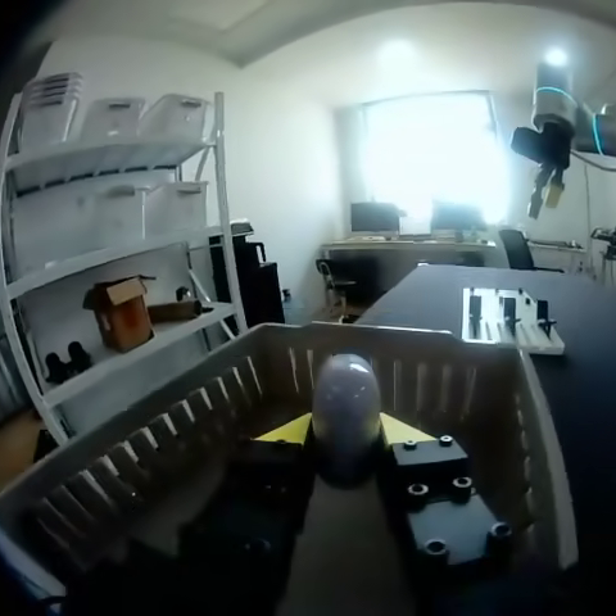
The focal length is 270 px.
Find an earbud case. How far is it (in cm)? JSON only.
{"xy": [345, 402], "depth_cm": 9.1}
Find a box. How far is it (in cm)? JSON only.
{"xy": [483, 375], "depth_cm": 18.5}
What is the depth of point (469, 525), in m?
0.046
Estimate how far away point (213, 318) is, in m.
1.208
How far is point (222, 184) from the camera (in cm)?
113.1
